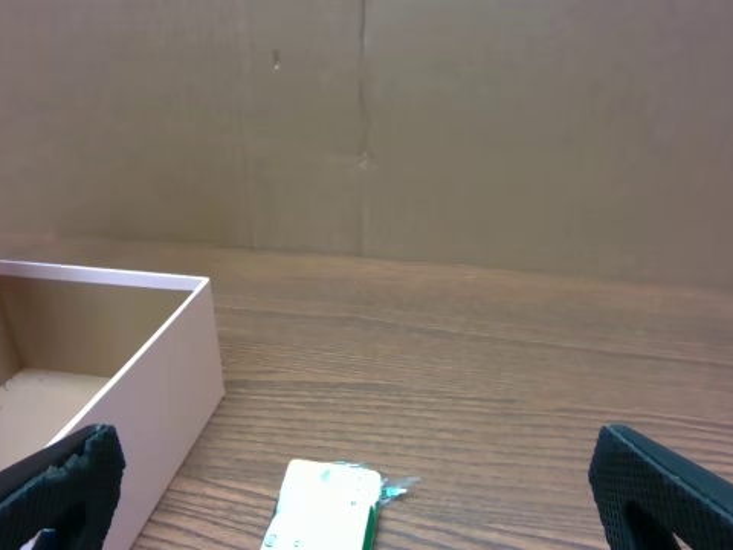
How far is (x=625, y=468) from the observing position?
0.280 ft

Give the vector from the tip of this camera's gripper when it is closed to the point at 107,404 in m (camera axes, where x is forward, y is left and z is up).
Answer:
(0.147, 0.126, -0.030)

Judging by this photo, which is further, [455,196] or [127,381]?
[455,196]

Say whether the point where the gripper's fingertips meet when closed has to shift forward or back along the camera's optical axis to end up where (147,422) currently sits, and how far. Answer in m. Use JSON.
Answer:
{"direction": "forward", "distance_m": 0.186}

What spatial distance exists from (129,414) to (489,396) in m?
0.27

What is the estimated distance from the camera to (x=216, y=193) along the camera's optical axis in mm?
637

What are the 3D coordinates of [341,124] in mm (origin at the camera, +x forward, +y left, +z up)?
(577, 30, 176)

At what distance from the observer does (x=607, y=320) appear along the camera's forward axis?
1.706 feet

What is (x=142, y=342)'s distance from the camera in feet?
1.28

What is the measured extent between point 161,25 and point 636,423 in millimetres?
620

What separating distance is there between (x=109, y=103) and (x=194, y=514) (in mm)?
522

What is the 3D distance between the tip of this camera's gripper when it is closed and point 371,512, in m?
0.20

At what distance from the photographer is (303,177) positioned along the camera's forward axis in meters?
0.61

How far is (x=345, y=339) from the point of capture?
47.4 centimetres

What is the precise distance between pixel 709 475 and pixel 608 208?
562 mm

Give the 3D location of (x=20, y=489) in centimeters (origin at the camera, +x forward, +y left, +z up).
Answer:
(6.7, 4.8, -3.0)

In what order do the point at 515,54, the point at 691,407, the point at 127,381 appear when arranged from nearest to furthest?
the point at 127,381 → the point at 691,407 → the point at 515,54

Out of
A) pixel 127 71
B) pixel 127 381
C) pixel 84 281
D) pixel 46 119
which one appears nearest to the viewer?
pixel 127 381

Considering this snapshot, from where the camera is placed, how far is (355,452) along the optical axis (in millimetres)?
346

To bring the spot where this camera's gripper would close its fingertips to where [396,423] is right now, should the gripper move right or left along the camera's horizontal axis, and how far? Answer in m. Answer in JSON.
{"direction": "right", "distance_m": 0.025}

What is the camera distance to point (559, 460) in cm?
34.5

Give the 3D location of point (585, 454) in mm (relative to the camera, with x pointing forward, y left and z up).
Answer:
(350, -153, -125)

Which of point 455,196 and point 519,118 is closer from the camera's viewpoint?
point 519,118

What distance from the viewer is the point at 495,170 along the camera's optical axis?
575 millimetres

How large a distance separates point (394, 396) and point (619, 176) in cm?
36.7

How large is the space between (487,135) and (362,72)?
0.513 ft

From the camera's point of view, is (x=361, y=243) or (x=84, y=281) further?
(x=361, y=243)
